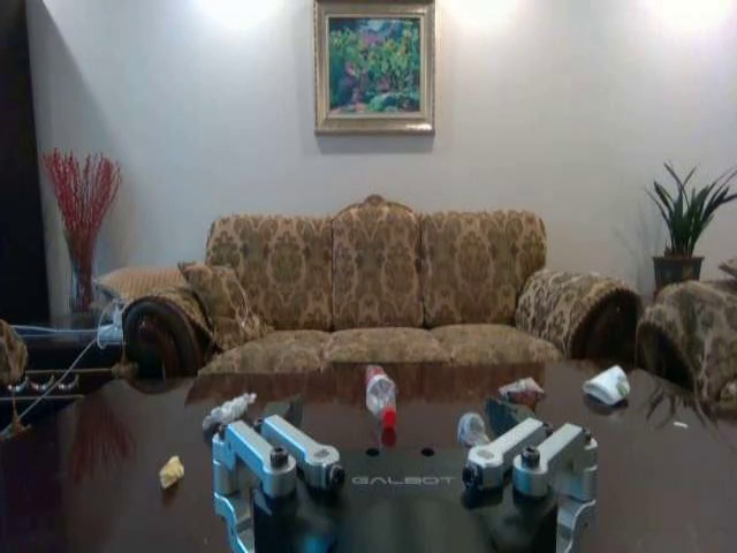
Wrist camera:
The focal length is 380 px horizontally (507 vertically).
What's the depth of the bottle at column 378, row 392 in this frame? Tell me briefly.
The bottle at column 378, row 392 sits about 0.89 m away.
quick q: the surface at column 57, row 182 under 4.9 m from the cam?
yes
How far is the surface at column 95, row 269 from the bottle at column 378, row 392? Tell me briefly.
My estimate is 2.43 m.
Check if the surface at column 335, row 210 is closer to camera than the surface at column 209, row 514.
no
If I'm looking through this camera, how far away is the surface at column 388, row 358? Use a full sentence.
The camera is 1.60 m from the surface at column 388, row 358.
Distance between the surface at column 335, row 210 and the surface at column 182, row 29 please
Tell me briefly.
Around 1.33 m, point to point.
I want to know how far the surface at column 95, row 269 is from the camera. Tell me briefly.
2.45 m from the camera.
